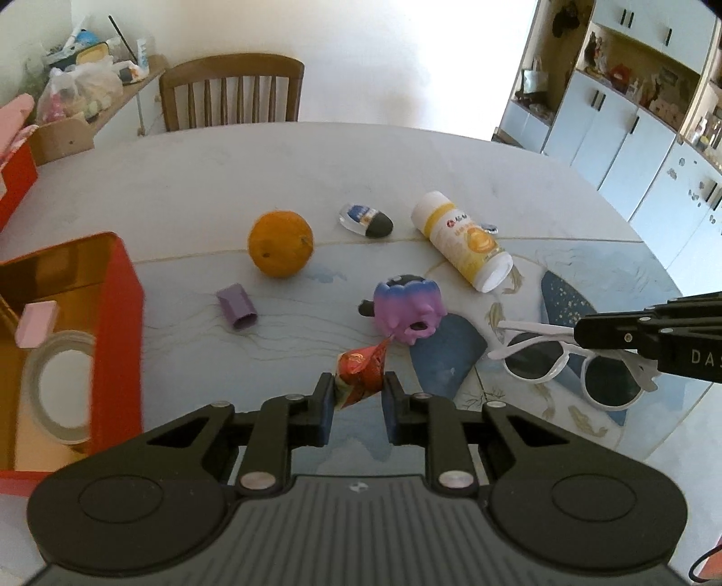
Which object lies further away from the lens, the orange or the open red box? Reply in plain English.

From the camera's viewpoint, the farther of the orange and the open red box is the orange.

With the gripper opened to 2 centimeters, will the white-and-yellow bottle fit between the fingers?

No.

How far does the white-and-yellow bottle near column 465, row 239 sit from the orange near column 280, row 244? Reply in plain English.

A string stretched from the orange to the white-and-yellow bottle would measure 16.0 centimeters.

What's the distance between the small purple tube near column 237, row 307 and the purple toy near column 409, row 307? Reply in plain English.

From the small purple tube to the purple toy it is 12.4 centimeters.

I'd like the distance from the camera to the purple toy. Reply in plain English.

The distance between the camera and the purple toy comes out to 22.4 centimeters.

